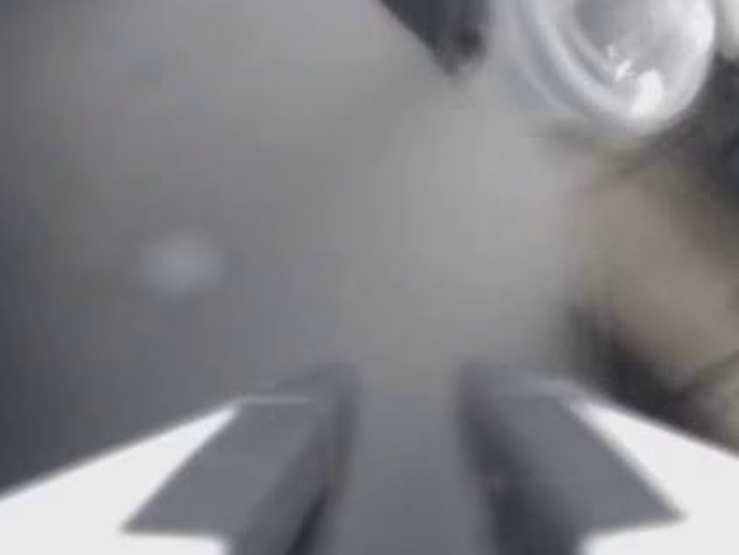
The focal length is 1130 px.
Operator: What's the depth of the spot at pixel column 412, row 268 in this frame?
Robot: 18.3 in
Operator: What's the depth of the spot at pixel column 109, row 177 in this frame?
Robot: 14.5 in
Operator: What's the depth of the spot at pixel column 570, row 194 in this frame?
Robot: 24.2 in
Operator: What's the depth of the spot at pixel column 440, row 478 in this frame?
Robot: 16.0 in
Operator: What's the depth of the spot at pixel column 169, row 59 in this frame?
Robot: 16.7 in
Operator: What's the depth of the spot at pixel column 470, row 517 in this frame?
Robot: 16.0 in
